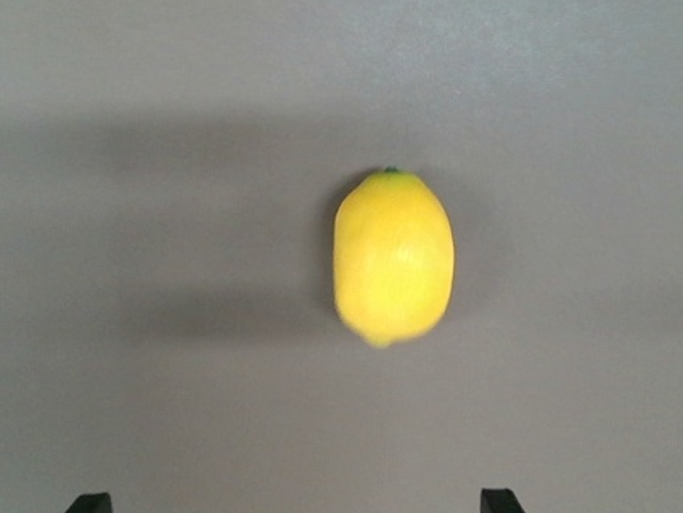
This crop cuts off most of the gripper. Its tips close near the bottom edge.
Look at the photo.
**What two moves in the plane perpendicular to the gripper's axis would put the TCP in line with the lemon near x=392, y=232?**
1.4 in right; 2.5 in up

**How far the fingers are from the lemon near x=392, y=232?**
5.6 in

